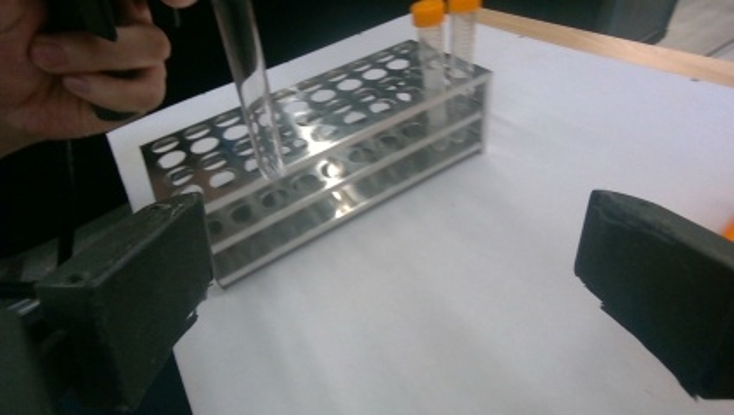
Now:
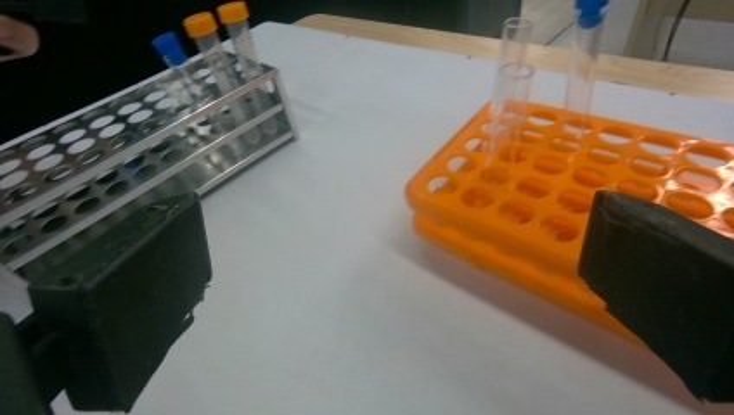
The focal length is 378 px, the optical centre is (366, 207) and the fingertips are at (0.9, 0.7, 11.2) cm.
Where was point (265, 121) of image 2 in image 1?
[458, 130]
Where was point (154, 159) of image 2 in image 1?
[347, 157]
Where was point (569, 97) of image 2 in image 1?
out of view
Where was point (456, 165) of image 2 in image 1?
out of view
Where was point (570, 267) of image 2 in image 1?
out of view
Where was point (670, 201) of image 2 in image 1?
out of view
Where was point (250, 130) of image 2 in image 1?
[441, 138]
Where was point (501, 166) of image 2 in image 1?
out of view
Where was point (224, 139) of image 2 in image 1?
[416, 145]
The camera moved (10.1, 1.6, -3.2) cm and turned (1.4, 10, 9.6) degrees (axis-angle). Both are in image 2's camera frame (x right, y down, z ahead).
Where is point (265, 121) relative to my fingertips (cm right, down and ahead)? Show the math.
In image 1: (458, 130)
Lens distortion: small
Corrected for the turn = (458, 130) rotated by (-1.4, -10, -9.6) degrees = (377, 133)
Parallax in x = 377 - 265 = 112 px
Pixels from centre = 377 - 366 = 11 px
Depth = (focal length * move right - pixels from centre * move ahead) / parallax = (378 * 10.1 - 11 * (-3.2)) / 112 = (3817.8 - (-35.2)) / 112 = 3853 / 112 = 34.4 cm
Right of the camera = (x - centre x) * depth / focal length = (265 - 366) * 34.4 / 378 = -9.2 cm
Down from the camera = (y - centre y) * depth / focal length = (121 - 207) * 34.4 / 378 = -7.8 cm
From the fingertips = (right, down, depth) - fingertips = (-9.2, -7.8, 34.4) - (0.9, 0.7, 11.2) = (-10.1, -8.5, 23.2) cm
Would closing now pinch that exact spot? no
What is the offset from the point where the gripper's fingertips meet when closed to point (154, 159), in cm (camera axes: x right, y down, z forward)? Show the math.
In image 1: (347, 157)
Lens distortion: small
Corrected for the turn = (347, 157) rotated by (-1.4, -10, -9.6) degrees = (272, 175)
Parallax in x = 272 - 154 = 118 px
Pixels from centre = 272 - 366 = -94 px
Depth = (focal length * move right - pixels from centre * move ahead) / parallax = (378 * 10.1 - (-94) * (-3.2)) / 118 = (3817.8 - 300.8) / 118 = 3517 / 118 = 29.8 cm
Right of the camera = (x - centre x) * depth / focal length = (154 - 366) * 29.8 / 378 = -16.7 cm
Down from the camera = (y - centre y) * depth / focal length = (159 - 207) * 29.8 / 378 = -3.8 cm
From the fingertips = (right, down, depth) - fingertips = (-16.7, -3.8, 29.8) - (0.9, 0.7, 11.2) = (-17.6, -4.5, 18.6) cm
Would closing now pinch that exact spot? no
